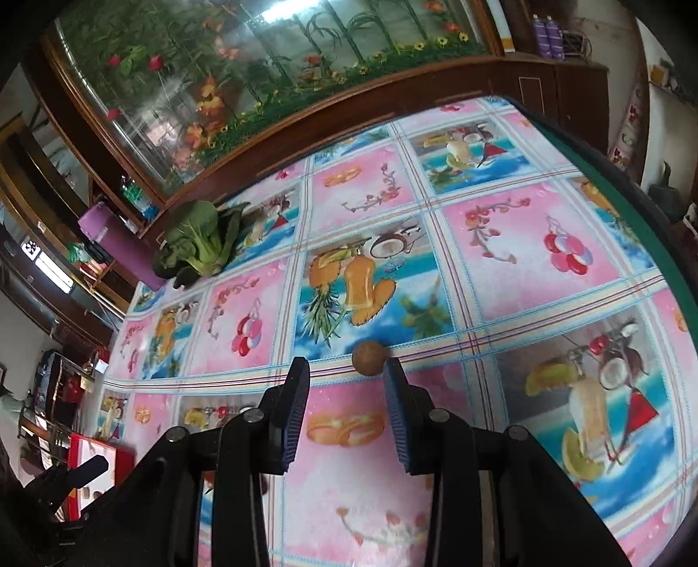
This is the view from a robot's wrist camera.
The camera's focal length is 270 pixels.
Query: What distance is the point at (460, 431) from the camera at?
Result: I'd say 68 mm.
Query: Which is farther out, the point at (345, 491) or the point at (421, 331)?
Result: The point at (421, 331) is farther.
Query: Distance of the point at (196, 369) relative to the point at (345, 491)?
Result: It's about 204 mm.
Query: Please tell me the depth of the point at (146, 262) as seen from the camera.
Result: About 409 mm from the camera.
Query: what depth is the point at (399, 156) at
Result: 305 mm, roughly.
